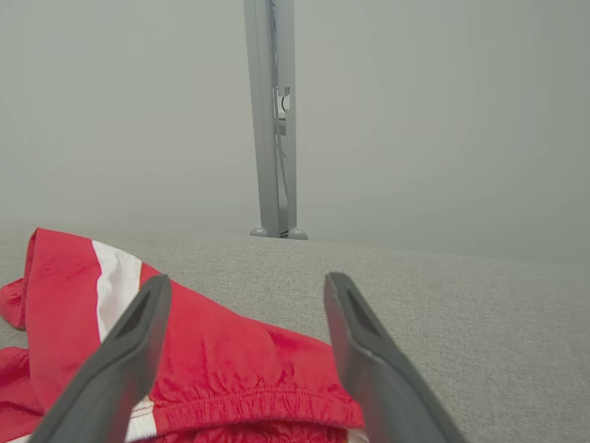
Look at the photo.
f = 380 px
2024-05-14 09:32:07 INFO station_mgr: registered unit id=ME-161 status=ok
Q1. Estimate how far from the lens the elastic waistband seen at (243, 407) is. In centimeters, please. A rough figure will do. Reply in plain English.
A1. It's 19 cm away.

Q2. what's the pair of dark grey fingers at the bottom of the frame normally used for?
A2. They're gripper fingers, used to grasp and hold objects.

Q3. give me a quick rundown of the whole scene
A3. A crumpled piece of clothing lies on a grey textured surface, below two gripper fingers coming in from the bottom edge. Behind it is a plain pale wall or panel with an upright metal post standing in front of it.

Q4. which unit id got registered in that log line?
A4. The registered unit id is ME-161.

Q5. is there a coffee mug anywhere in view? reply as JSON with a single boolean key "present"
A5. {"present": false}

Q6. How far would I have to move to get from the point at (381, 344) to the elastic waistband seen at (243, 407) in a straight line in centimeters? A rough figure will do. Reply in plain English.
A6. My estimate is 14 cm.

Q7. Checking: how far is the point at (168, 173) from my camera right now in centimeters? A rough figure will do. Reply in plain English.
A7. Its depth is about 75 cm.

